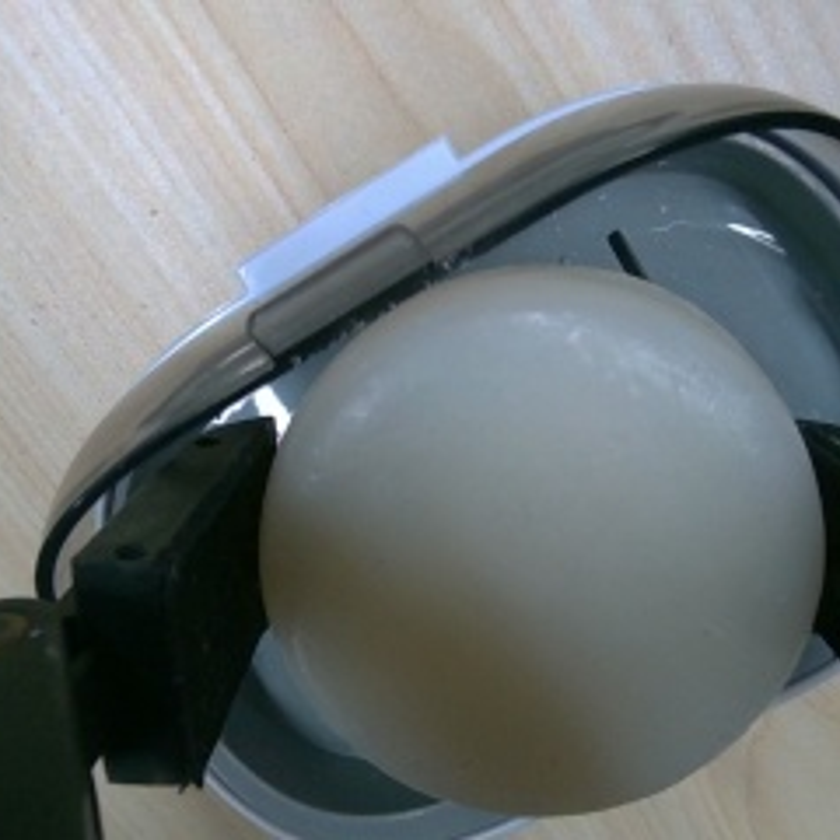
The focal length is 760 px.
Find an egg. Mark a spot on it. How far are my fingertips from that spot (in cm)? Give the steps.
Where the fingertips would meet: pixel (524, 463), depth ~ 11.2 cm
Egg: pixel (540, 544), depth ~ 7.8 cm
Ahead = object depth - fingertip depth = 7.8 - 11.2 = -3.4 cm
Right of the fingertips ~ -0.1 cm
Down from the fingertips ~ 0.6 cm
Straight-line distance = sqrt(ahead**2 + right**2 + down**2) = sqrt((-3.4)**2 + (-0.1)**2 + 0.6**2) = 3.5 cm
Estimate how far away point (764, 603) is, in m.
0.08
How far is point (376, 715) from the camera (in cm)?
8.5
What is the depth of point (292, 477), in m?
0.08
